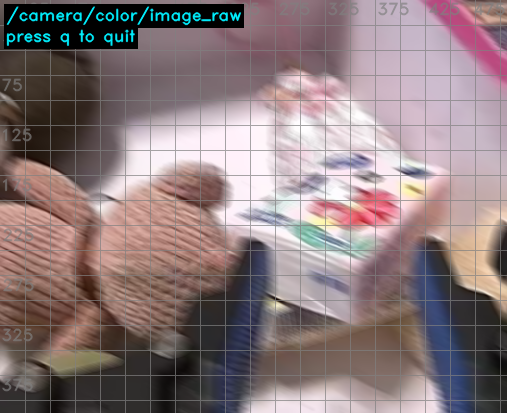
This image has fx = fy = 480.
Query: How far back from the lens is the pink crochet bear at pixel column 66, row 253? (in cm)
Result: 17.3 cm
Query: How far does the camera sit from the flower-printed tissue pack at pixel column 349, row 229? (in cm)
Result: 14.8 cm
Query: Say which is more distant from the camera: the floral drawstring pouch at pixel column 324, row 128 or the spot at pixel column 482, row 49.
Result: the floral drawstring pouch at pixel column 324, row 128
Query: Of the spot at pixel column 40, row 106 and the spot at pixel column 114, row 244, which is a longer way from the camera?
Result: the spot at pixel column 40, row 106
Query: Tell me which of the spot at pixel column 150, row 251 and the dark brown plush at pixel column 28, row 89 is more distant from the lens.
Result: the dark brown plush at pixel column 28, row 89
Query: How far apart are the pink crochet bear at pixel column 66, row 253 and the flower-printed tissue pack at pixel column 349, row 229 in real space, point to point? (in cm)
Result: 10.4 cm
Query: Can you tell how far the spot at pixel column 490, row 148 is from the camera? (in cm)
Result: 18.3 cm
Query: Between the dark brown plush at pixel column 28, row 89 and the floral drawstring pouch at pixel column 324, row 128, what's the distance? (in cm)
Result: 14.5 cm
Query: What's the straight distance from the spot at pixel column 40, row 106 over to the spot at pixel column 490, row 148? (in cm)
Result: 20.0 cm
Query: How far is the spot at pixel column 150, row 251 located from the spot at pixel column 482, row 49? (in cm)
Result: 15.0 cm
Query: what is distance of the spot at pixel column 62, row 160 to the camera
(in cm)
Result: 24.2 cm
